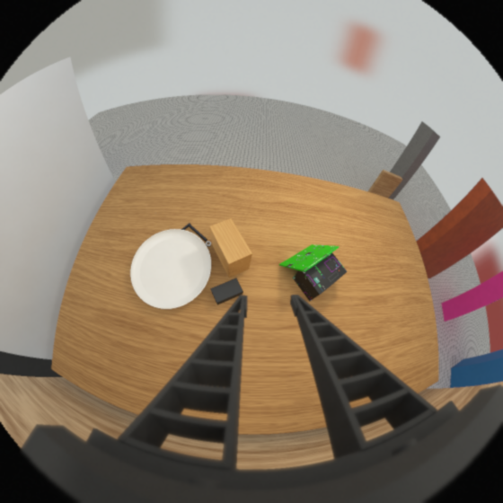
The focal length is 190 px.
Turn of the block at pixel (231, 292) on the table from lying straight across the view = 27 degrees
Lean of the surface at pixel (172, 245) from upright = 90 degrees
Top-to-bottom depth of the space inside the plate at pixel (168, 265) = 15 millimetres
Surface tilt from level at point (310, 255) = 54 degrees
